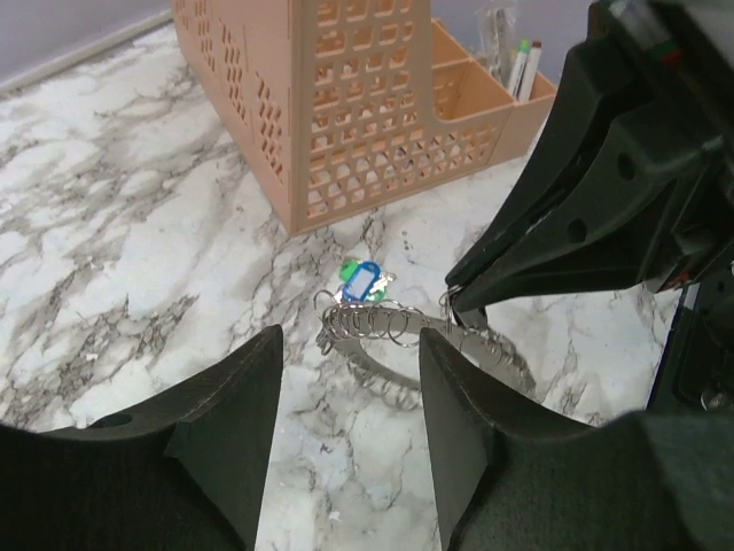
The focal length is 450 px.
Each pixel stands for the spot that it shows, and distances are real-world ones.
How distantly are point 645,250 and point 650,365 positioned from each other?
0.323 meters

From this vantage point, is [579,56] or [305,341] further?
[305,341]

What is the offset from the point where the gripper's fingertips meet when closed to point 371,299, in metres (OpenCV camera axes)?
(0.007, -0.003, 0.262)

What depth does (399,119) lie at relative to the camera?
0.383 metres

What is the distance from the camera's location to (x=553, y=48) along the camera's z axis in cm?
62.8

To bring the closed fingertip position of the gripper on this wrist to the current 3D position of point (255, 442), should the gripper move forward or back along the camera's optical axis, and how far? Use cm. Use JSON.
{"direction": "back", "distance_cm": 3.6}

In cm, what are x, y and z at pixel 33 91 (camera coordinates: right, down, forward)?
(-37.1, -20.9, 48.9)

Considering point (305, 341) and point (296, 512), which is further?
point (305, 341)

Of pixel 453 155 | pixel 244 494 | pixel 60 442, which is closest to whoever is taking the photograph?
pixel 60 442

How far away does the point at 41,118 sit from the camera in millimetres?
469

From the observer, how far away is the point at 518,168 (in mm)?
538

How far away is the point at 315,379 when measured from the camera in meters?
0.365

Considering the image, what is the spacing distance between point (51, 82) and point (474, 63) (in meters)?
0.473

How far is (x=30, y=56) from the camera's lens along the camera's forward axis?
1.678ft

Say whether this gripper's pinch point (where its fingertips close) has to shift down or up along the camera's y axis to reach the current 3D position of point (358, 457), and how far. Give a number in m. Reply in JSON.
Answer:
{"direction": "down", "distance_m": 0.114}

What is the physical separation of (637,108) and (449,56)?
45.1 cm

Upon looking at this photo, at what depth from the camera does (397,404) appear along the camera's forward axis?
1.194 ft

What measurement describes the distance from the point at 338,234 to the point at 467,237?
0.134 meters

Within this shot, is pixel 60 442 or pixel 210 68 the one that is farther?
pixel 210 68

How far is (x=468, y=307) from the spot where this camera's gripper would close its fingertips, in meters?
0.081

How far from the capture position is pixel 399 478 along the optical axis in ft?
1.098

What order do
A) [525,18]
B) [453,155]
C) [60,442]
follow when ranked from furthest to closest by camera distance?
[525,18] > [453,155] > [60,442]

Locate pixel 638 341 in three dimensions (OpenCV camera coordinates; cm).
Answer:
(26.0, 5.9, 43.2)

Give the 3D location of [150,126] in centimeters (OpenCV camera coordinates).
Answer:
(-24.0, -16.8, 48.6)

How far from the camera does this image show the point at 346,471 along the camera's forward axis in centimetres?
33.2

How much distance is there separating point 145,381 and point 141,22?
19.32 inches

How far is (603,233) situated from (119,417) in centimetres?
13.8
